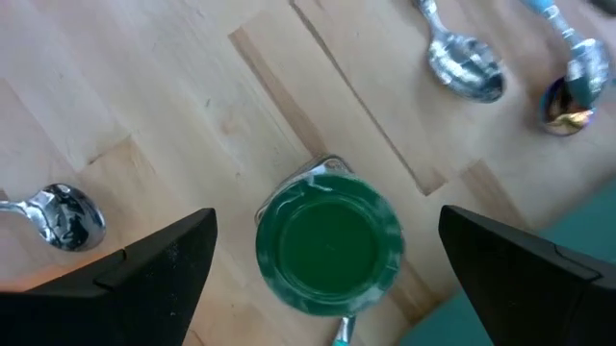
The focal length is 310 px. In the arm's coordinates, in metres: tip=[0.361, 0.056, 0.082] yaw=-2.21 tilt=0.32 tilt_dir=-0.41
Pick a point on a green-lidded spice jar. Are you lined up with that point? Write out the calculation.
Green-lidded spice jar: pixel (328, 241)
Spot straight below the gripper: (336, 224)
Error right in the picture: about -0.002 m
Error up in the picture: about -0.002 m
Picture right, in the arm's axes = (cos(yaw), sin(yaw)) = (cos(-2.21), sin(-2.21)) = (-0.597, -0.803)
Picture up, in the arm's axes = (-sin(yaw), cos(yaw)) = (0.803, -0.597)
Move = error right * picture right + error up * picture up = -0.002 * (-0.597, -0.803) + (-0.002) * (0.803, -0.597) = (0.000, 0.003) m
New position = tip + move = (0.361, 0.056) + (0.000, 0.003) = (0.361, 0.059) m
Distance to move = sqrt(0.000^2 + 0.003^2) = 0.003 m
Lined up (within 0.02 m)? 0.003 < 0.02, so yes
